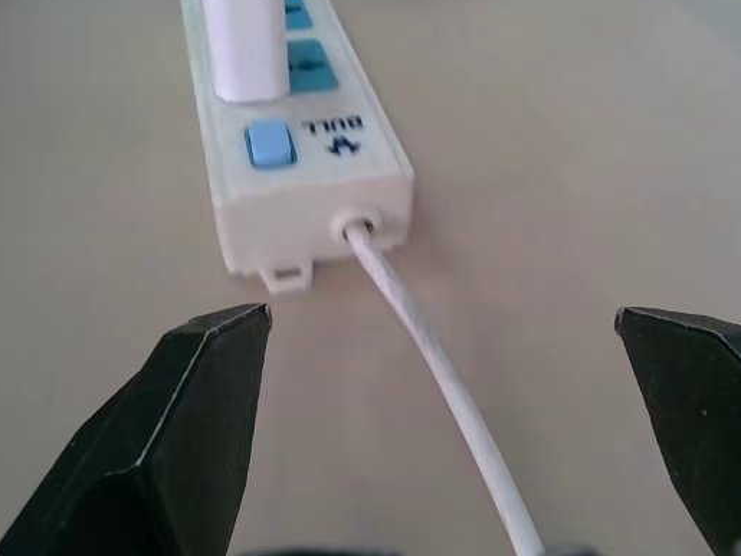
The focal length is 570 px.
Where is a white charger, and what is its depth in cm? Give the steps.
Position in the image: (239, 13)
Edges: (204, 14), (284, 4)
Apparent span = √((284 − 204)² + (14 − 4)²) = 81 px
Real span ≈ 2.2 cm
Depth = focal length × real span / apparent span = 570 × 2.2 / 81 = 15.5 cm
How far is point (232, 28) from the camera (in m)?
0.16
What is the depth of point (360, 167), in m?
0.16
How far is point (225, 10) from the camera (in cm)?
15.5
